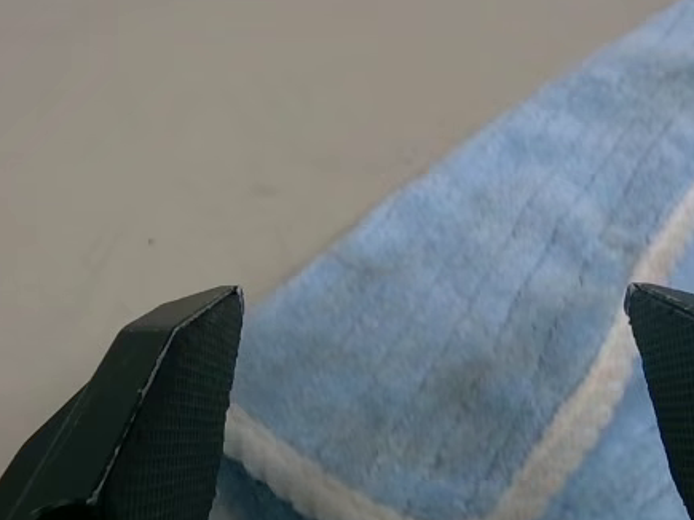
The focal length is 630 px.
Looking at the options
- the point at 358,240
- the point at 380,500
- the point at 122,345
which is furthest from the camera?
the point at 358,240

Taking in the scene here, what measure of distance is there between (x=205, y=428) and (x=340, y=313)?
0.084 m

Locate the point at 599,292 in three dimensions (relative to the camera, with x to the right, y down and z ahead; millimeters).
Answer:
(66, 9, 161)

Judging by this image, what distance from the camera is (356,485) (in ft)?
0.432

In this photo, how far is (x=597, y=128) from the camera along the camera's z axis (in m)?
0.208

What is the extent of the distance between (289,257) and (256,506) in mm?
76

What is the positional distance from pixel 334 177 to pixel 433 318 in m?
0.070

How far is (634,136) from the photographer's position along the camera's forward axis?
20.4 centimetres

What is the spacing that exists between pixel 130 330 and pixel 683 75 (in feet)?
0.728

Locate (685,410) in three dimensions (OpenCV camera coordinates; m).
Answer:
(0.047, 0.021, 0.085)

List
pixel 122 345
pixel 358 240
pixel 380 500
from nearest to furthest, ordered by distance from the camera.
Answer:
1. pixel 122 345
2. pixel 380 500
3. pixel 358 240

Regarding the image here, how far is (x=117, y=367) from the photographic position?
0.236 feet

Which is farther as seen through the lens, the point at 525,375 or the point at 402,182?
the point at 402,182

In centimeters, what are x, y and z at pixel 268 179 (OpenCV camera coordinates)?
(-2.6, -2.7, 21.4)

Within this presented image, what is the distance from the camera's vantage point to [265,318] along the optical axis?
168 millimetres

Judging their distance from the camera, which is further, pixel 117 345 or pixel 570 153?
pixel 570 153

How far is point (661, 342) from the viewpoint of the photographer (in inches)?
3.65

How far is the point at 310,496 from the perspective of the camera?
131 mm

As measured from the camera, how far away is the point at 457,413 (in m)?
0.141

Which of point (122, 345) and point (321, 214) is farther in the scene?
point (321, 214)

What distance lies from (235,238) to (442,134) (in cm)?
8.1

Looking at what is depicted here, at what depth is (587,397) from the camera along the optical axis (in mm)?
140

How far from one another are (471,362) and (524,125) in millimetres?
100
